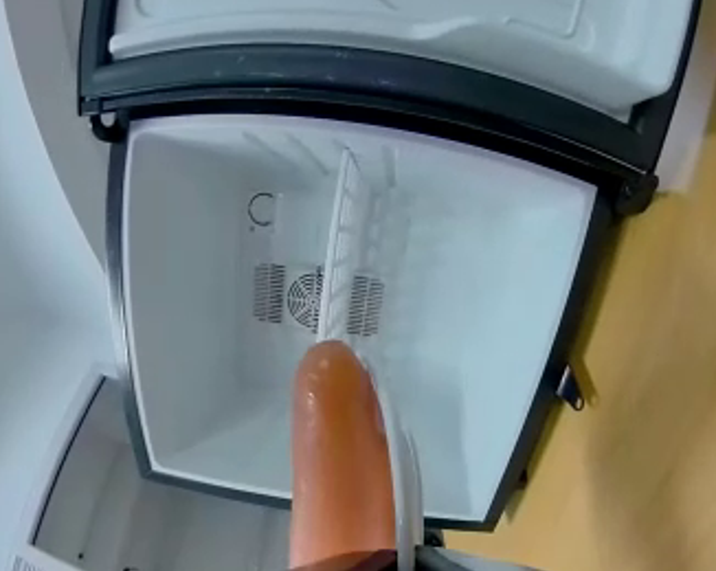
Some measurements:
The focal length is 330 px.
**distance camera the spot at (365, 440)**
approx. 4.4 inches

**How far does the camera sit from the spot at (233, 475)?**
approx. 13.5 inches

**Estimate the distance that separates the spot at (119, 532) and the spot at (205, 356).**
approx. 128.8 inches

